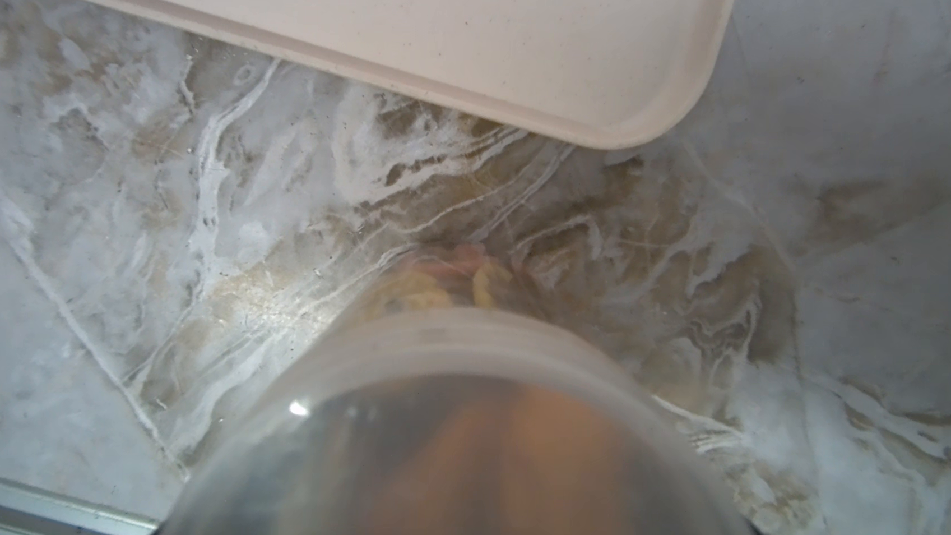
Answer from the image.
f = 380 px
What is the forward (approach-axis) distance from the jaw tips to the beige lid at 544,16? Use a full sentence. The forward distance from the fingertips along the gripper's axis to the beige lid at 544,16 is 0.091 meters.
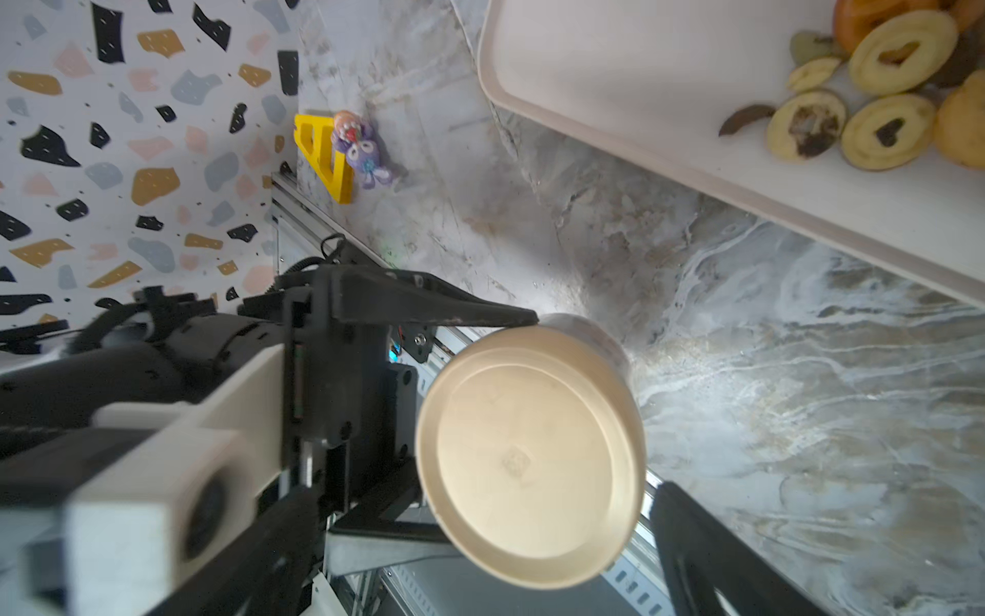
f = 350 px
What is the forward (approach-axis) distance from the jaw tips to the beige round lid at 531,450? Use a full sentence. The forward distance from the fingertips along the gripper's axis to the beige round lid at 531,450 is 0.016 meters.
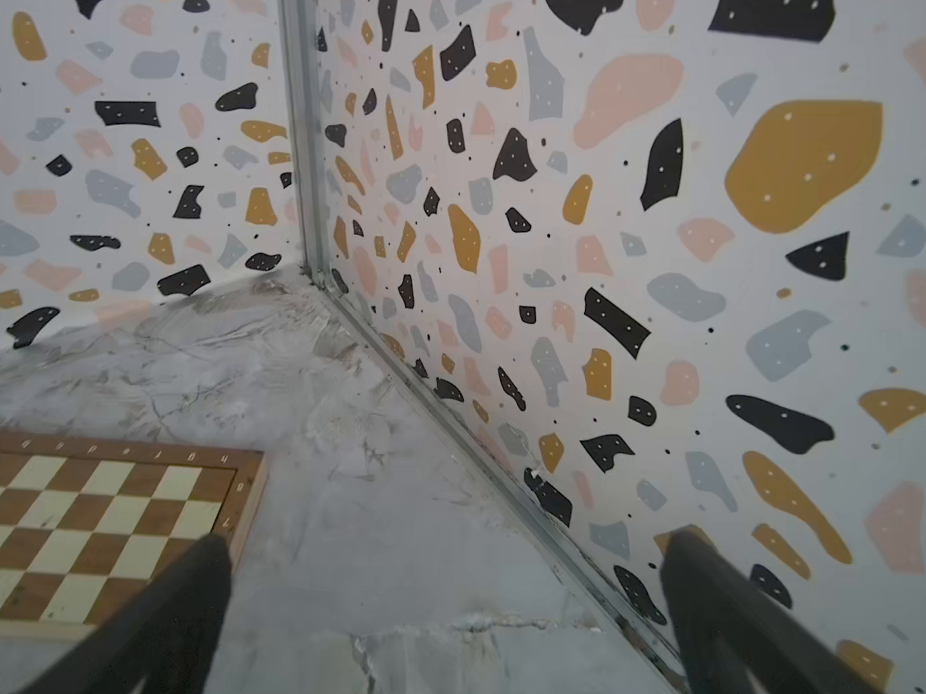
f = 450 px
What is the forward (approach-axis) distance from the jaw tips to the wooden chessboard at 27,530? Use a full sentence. The forward distance from the fingertips along the gripper's axis to the wooden chessboard at 27,530 is 0.141 meters.
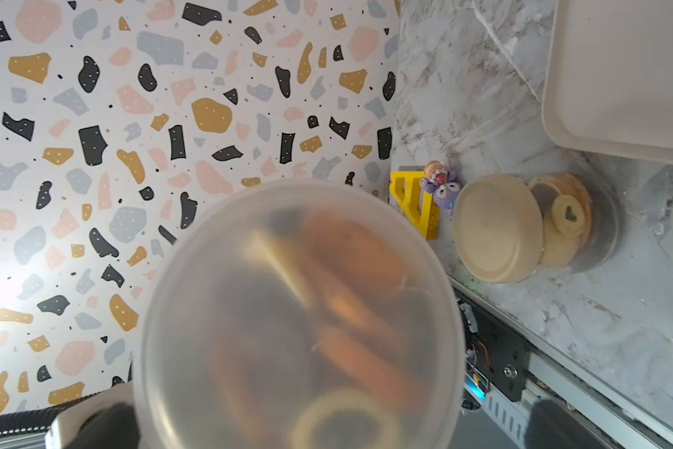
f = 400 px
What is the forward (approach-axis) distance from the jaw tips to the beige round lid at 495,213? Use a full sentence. The forward distance from the fingertips along the gripper's axis to the beige round lid at 495,213 is 0.211 meters.
